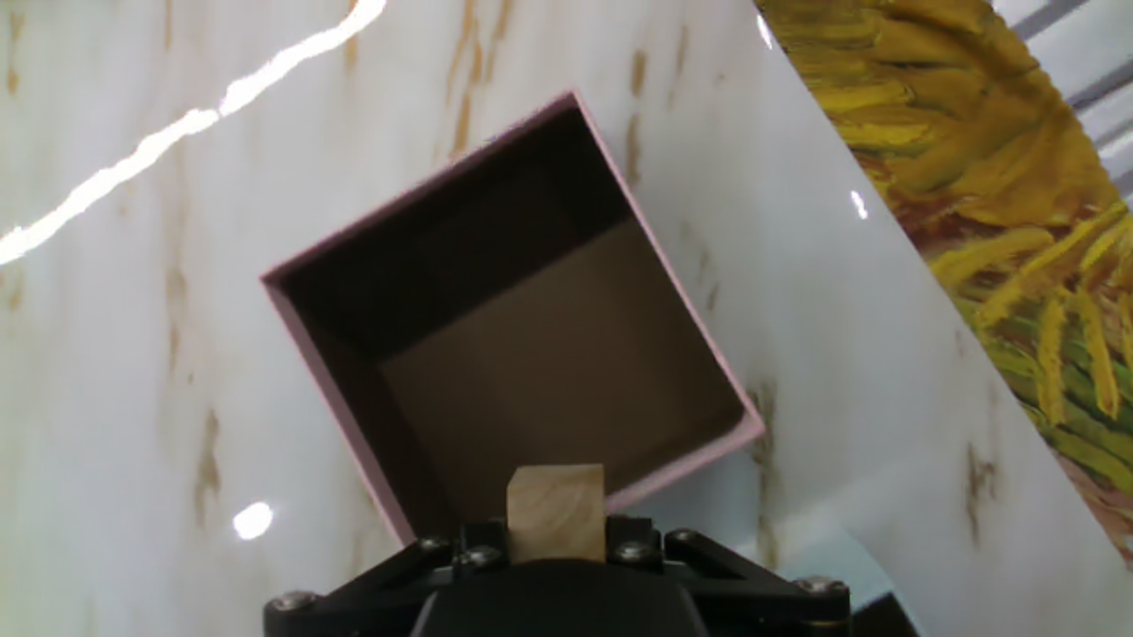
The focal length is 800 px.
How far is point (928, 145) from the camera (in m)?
0.353
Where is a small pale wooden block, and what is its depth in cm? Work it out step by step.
Location: (554, 510)
Edges: (507, 514), (606, 512)
Span in the image = sqrt((606 - 507)^2 + (514 - 512)^2) = 99 px
Real span: about 1.8 cm
Distance from the camera = focal length * real span / span in the image = 800 * 1.8 / 99 = 14.5 cm
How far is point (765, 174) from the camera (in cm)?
36.1
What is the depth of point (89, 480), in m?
0.392
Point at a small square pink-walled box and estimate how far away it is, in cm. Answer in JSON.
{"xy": [324, 379], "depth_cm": 31.7}
